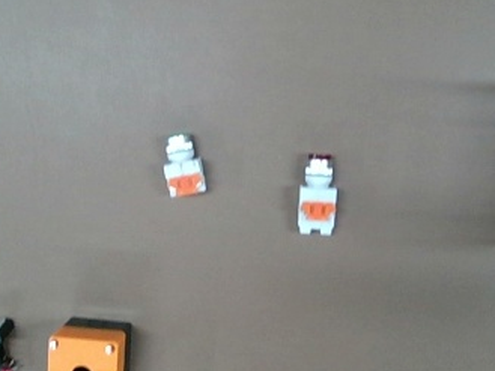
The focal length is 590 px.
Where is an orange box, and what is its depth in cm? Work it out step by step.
Position in the image: (86, 349)
Edge pixels: (48, 363), (128, 368)
Size in pixels = √((128 - 48)² + (368 - 363)²) = 80 px
Real size ≈ 8.1 cm
Distance from the camera = focal length × real size / size in pixels = 590 × 8.1 / 80 = 59.7 cm
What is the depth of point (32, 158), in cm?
62.8
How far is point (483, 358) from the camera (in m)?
0.636
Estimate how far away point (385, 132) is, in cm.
61.3
